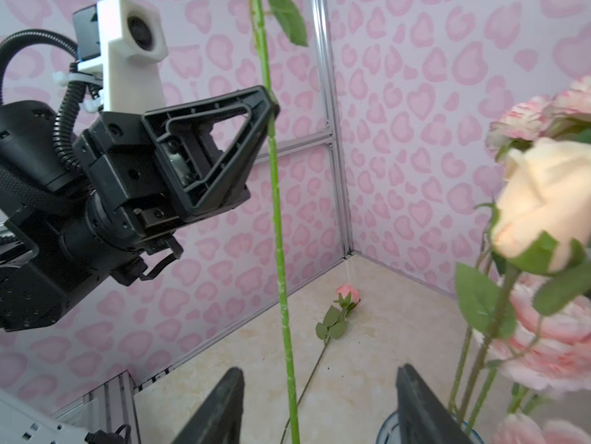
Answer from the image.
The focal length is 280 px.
dist the point at (145, 237) to the point at (438, 115) (mm): 647
Distance (the point at (102, 409), the point at (578, 60)) (mm): 1078
the point at (102, 409) depth value (mm): 639
shallower of the point at (578, 60) and the point at (518, 342): point at (518, 342)
camera proximity the point at (244, 425) vs the point at (409, 266): point at (244, 425)
the point at (438, 115) depth from viewpoint (mm): 613
viewer distance to the point at (145, 237) (mm): 175
dist the point at (409, 266) to the point at (244, 425) (mm): 578
